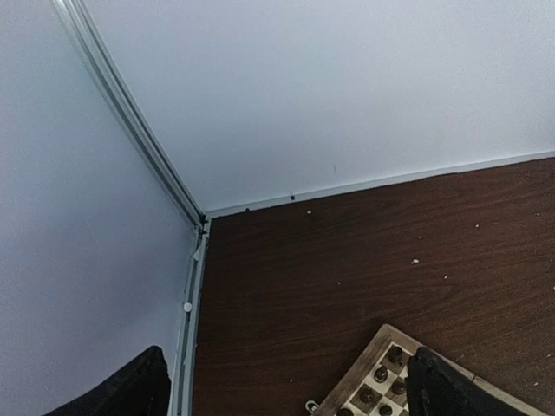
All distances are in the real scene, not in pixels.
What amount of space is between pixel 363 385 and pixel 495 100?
53.7cm

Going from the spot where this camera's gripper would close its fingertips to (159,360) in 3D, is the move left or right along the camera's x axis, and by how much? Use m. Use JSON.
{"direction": "left", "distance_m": 0.046}

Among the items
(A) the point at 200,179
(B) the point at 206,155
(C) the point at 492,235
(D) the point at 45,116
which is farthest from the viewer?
(A) the point at 200,179

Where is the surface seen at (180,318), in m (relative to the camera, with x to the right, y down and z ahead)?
(-0.186, 0.181, 0.476)

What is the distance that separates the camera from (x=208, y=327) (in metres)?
0.438

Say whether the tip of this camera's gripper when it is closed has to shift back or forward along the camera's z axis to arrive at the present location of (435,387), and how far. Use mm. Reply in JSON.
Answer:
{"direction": "back", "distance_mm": 21}

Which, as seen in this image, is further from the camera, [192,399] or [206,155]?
[206,155]

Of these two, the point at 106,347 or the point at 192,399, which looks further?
the point at 192,399

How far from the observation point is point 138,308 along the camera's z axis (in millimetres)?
383

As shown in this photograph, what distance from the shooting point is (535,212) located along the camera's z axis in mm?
414

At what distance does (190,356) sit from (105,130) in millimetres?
374

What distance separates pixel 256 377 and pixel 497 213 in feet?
1.613

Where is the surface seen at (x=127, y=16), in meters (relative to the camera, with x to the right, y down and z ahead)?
(-0.230, -0.292, 0.314)

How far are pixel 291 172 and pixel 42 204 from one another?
1.395 feet

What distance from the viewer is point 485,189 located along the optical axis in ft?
1.574

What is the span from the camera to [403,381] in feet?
0.975

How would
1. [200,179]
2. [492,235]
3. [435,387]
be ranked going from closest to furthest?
[435,387]
[492,235]
[200,179]

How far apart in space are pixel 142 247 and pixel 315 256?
284 mm

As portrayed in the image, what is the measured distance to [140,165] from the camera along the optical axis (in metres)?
0.462

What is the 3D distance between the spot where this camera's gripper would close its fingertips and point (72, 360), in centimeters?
29.5

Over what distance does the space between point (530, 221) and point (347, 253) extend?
0.356 meters

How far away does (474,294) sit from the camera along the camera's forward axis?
36.5 cm

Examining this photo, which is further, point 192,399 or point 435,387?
point 192,399

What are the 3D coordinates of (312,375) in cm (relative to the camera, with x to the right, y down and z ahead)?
(3.7, 21.5, 35.5)

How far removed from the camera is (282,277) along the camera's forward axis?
18.50 inches

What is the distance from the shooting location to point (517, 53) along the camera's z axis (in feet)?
1.148

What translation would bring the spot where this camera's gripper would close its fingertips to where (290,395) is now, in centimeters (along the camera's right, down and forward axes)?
(0.5, 18.8, 24.9)
